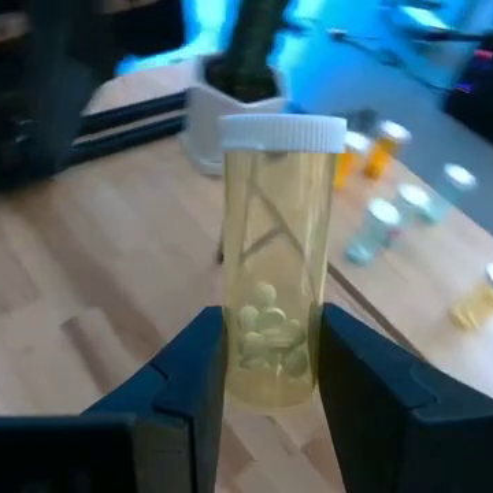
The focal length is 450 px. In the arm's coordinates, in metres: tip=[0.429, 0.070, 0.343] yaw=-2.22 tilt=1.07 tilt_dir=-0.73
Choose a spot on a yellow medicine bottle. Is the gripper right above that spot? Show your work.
Yellow medicine bottle: at (277, 260)
Where the gripper would land: (273, 322)
Gap right in the picture ≈ -0.003 m
Gap up in the picture ≈ 0.003 m
Picture right, in the arm's axes = (cos(yaw), sin(yaw)) = (cos(-2.22), sin(-2.22)) = (-0.605, -0.797)
Picture up, in the arm's axes = (-sin(yaw), cos(yaw)) = (0.797, -0.605)
Move = gap right · picture right + gap up · picture up = -0.003 · (-0.605, -0.797) + 0.003 · (0.797, -0.605) = (0.004, 0.001) m
Target = tip + move = (0.429, 0.070) + (0.004, 0.001) = (0.433, 0.071) m
Length of the move = √(0.004² + 0.001²) = 0.004 m
Lined up (within 0.02 m)? 0.004 < 0.02, so yes
